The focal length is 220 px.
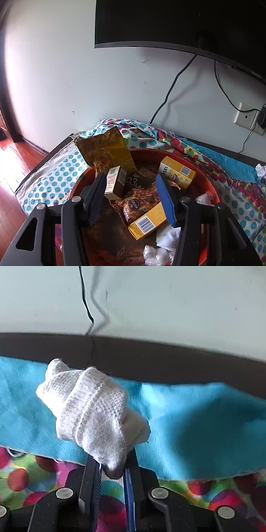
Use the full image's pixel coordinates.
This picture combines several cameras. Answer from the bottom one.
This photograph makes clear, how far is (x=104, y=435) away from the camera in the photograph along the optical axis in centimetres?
9.1

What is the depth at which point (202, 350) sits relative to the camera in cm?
27.6

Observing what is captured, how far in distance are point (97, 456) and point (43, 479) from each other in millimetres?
81

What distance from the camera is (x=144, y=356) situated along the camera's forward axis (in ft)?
0.845

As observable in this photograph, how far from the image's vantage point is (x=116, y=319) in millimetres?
275

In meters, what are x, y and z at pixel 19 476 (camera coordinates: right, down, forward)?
(-0.086, 0.060, 0.144)

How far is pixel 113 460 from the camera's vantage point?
0.094 meters

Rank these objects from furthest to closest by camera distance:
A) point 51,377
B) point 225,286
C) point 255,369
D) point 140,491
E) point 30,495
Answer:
point 255,369
point 225,286
point 30,495
point 51,377
point 140,491

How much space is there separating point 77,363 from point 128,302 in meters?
0.101

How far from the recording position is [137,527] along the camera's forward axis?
6.6 centimetres

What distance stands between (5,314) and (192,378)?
0.281 meters

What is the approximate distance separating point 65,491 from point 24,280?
0.899ft

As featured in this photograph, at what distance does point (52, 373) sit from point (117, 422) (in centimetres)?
4.6

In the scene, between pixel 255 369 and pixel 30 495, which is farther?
pixel 255 369

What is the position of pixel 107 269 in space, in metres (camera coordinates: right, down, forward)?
(-0.026, -0.153, 0.224)

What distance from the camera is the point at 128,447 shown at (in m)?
0.095

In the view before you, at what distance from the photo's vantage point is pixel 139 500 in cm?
7.5

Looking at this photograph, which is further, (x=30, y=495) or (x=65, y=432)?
(x=30, y=495)

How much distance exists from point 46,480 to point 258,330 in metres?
0.309

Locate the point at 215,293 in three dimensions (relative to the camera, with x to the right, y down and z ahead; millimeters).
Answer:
(104, -128, 233)

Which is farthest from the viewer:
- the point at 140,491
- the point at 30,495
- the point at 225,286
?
the point at 225,286

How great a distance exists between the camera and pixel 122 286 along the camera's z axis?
0.239 m

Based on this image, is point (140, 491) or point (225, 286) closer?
point (140, 491)
